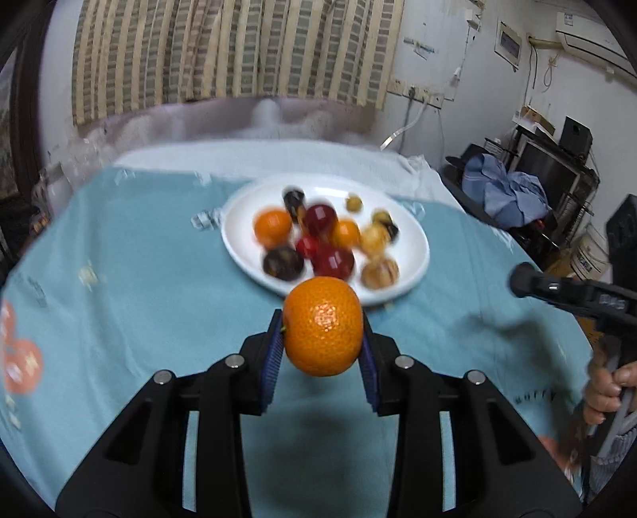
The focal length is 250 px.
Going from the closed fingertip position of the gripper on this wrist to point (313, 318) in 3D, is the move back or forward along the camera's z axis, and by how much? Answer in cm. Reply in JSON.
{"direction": "back", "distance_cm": 3.2}

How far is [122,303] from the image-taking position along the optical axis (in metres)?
0.188

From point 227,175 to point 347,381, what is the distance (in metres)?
0.407

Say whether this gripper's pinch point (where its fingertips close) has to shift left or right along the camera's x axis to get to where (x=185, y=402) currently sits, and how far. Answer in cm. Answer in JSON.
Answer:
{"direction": "left", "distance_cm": 4.5}

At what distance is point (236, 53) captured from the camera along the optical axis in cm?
63.3

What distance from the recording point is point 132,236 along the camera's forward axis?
0.864 ft

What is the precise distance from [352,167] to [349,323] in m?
0.490

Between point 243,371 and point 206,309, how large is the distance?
161 millimetres

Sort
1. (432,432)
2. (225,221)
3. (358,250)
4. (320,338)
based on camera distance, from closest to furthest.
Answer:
1. (432,432)
2. (320,338)
3. (225,221)
4. (358,250)

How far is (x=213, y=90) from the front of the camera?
2.256 feet

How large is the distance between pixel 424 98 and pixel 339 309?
1323mm

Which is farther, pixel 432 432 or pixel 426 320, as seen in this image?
pixel 426 320

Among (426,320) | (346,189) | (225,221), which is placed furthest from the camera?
(346,189)

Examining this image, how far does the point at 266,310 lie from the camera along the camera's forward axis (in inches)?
8.77

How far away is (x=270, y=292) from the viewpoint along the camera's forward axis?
9.40 inches

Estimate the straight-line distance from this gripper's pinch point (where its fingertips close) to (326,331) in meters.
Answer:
0.036

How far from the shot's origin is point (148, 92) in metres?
0.627

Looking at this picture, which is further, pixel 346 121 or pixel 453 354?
pixel 346 121

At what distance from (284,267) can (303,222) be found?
57 millimetres

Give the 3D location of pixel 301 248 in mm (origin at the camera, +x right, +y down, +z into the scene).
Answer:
(-17, -5, 257)

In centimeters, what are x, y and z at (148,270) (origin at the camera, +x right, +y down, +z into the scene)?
(-19.3, 2.0, 23.0)

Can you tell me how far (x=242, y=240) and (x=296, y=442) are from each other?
21.6 centimetres

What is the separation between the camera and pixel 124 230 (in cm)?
26.8

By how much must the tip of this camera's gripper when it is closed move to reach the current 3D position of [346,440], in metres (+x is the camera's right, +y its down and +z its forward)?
(0.021, 0.104, 0.012)

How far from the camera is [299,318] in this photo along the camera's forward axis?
0.334 feet

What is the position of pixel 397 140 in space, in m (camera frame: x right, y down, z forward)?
(0.395, -0.564, 1.093)

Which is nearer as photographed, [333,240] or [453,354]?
[453,354]
